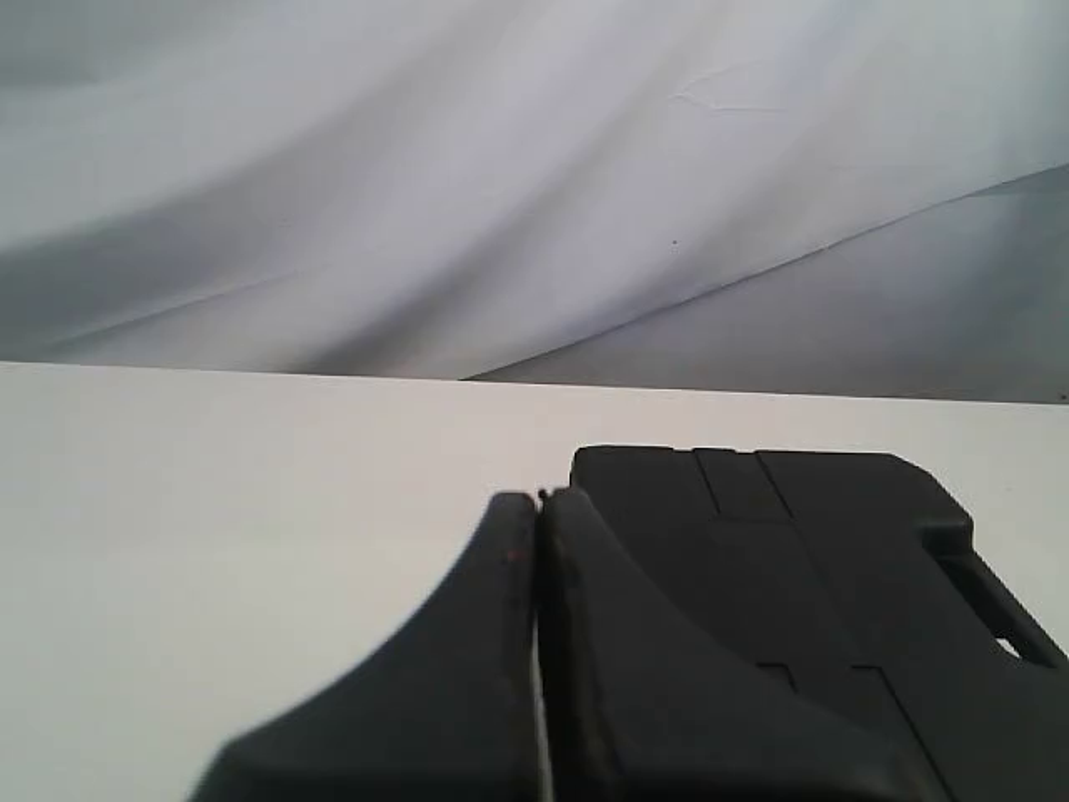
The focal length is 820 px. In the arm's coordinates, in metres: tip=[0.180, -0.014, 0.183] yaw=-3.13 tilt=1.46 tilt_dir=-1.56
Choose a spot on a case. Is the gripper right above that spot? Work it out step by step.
Case: pixel (802, 585)
Spot straight below the gripper: below the image
Error right in the image ≈ 0.127 m
Error up in the image ≈ 0.190 m
Image right, in the arm's axes = (cos(yaw), sin(yaw)) = (cos(-3.13), sin(-3.13)) = (-1.000, -0.012)
Image up, in the arm's axes = (-sin(yaw), cos(yaw)) = (0.012, -1.000)
Move = error right · image right + error up · image up = 0.127 · (-1.000, -0.012) + 0.190 · (0.012, -1.000) = (-0.125, -0.192) m
New position = tip + move = (0.180, -0.014) + (-0.125, -0.192) = (0.055, -0.206) m
Length of the move = √((-0.125)² + (-0.192)²) = 0.229 m
Lined up (within 0.02 m)? 0.229 ≥ 0.02, so no
